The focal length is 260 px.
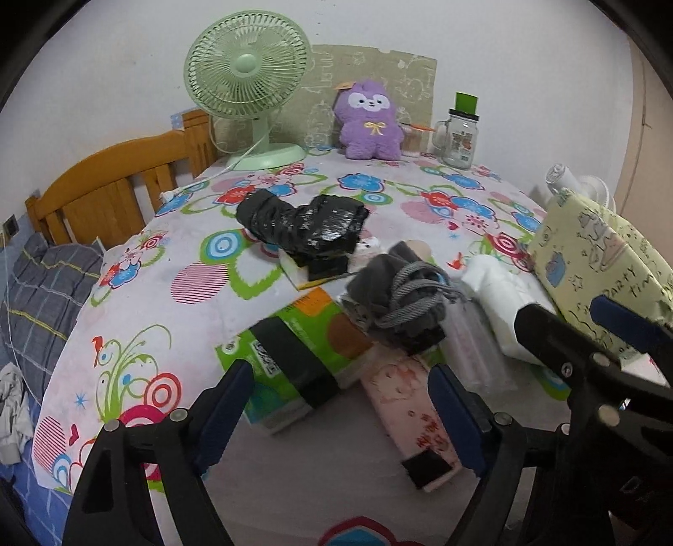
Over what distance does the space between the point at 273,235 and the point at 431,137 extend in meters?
0.611

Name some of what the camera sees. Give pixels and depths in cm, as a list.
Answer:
- green pack (295,353): 12.2 cm

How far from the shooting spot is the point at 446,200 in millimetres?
340

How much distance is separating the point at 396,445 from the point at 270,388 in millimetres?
71

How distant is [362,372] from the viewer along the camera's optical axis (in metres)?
0.136

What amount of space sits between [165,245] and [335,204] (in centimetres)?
21.3

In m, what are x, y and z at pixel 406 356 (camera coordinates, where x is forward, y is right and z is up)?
(0.148, 0.040, -0.038)

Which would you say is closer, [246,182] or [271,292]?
[271,292]

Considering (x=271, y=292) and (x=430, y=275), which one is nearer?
(x=430, y=275)

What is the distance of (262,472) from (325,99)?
0.687 m

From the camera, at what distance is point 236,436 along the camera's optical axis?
0.378 ft

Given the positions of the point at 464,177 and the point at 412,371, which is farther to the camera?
the point at 464,177

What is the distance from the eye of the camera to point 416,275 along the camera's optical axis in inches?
5.58

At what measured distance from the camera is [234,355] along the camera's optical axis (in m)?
0.125

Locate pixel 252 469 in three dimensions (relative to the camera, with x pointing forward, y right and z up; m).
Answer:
(0.103, -0.044, -0.089)

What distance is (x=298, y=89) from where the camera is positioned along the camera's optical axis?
0.473m

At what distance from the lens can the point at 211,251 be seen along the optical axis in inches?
9.30

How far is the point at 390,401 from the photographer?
0.125 metres
